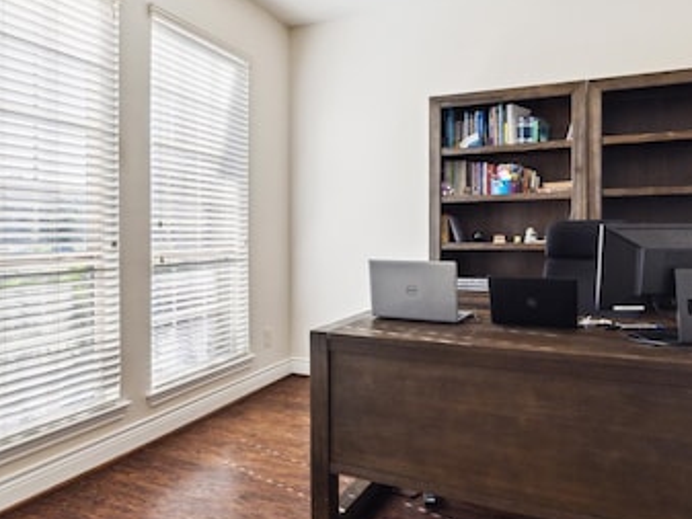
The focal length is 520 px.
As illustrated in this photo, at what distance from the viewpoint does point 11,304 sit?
2.20 meters

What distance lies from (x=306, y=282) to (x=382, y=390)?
7.66 ft

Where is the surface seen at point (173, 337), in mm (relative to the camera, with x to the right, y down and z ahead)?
(-962, 431, 3016)

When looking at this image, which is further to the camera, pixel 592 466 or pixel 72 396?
pixel 72 396

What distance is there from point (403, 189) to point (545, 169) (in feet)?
3.23

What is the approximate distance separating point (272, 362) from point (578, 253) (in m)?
2.38

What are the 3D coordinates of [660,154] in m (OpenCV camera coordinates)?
(1.87, -0.62, 2.90)

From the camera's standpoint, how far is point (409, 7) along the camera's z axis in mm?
3591

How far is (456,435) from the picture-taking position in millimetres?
1665

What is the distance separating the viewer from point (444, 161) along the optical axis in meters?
3.37

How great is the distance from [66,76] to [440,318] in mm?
1976

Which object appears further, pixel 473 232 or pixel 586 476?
pixel 473 232

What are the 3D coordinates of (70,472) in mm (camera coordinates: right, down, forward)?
(-1224, 950, 2459)

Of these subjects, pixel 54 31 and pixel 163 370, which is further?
pixel 163 370

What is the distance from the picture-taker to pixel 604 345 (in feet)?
5.04

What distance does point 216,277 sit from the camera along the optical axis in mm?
3362

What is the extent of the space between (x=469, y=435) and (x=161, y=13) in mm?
2613

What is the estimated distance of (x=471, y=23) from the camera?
3.42m

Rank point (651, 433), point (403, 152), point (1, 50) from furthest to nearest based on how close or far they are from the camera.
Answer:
point (403, 152) > point (1, 50) > point (651, 433)

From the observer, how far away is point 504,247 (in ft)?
10.3

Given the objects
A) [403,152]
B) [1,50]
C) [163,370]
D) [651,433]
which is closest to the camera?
[651,433]

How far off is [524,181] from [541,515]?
6.85 feet

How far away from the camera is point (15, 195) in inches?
86.1
